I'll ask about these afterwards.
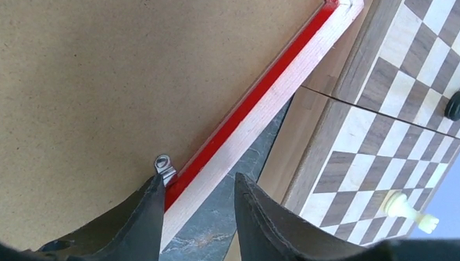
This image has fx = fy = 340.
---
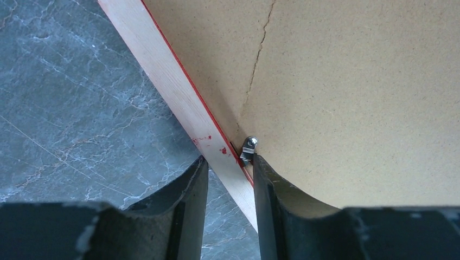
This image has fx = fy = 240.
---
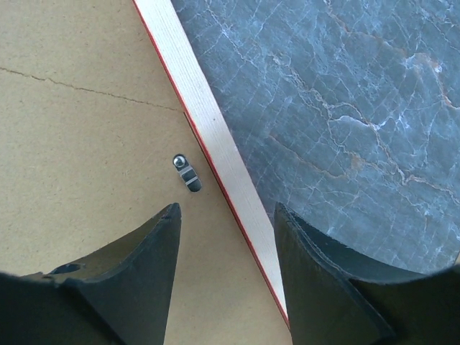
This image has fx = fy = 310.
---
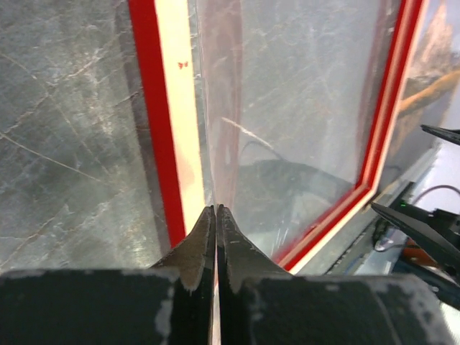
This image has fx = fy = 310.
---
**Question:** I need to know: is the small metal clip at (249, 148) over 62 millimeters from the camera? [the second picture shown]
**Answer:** yep

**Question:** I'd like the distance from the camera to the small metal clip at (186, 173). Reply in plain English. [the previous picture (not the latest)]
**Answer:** I'd say 168 millimeters.

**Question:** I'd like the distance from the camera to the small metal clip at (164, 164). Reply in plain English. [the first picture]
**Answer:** About 149 millimeters from the camera.

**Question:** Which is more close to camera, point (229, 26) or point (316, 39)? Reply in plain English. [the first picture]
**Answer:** point (229, 26)

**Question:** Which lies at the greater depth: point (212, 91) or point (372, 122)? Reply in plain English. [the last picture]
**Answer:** Point (372, 122) sits farther back.

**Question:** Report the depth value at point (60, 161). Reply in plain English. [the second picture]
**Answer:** The depth is 147 millimeters.

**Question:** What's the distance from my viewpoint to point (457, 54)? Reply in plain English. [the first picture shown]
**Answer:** Depth: 271 millimeters.

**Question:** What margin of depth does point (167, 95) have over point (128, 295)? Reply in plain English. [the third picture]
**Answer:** Roughly 90 millimeters.

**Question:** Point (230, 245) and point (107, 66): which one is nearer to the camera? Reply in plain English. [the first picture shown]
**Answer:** Closer: point (107, 66)

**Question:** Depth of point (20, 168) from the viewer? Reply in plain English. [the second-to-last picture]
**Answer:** I'd say 148 millimeters.

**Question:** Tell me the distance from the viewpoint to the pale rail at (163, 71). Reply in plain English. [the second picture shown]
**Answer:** The camera is 107 millimeters from the pale rail at (163, 71).

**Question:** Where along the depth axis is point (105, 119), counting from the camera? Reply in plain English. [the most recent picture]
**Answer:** Approximately 140 millimeters.

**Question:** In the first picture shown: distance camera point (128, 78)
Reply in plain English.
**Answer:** It's roughly 122 millimeters from the lens.

